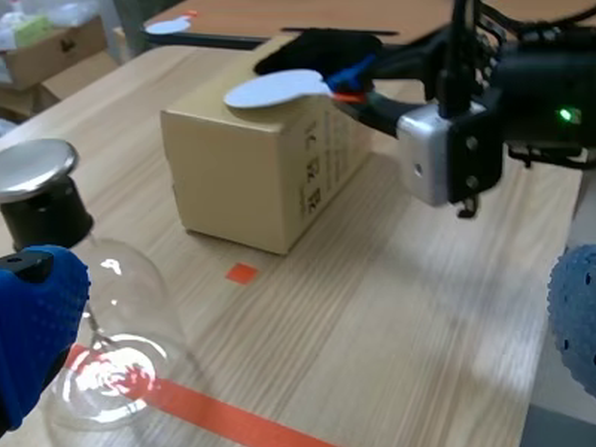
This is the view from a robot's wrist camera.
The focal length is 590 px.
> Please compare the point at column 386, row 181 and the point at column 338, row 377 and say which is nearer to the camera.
The point at column 338, row 377
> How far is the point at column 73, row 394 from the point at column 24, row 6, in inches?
92.7 inches
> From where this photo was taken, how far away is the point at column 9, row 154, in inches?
10.8 inches
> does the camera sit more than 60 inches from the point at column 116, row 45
Yes
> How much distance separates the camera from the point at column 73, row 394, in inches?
12.2 inches
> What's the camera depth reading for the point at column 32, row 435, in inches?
12.8 inches
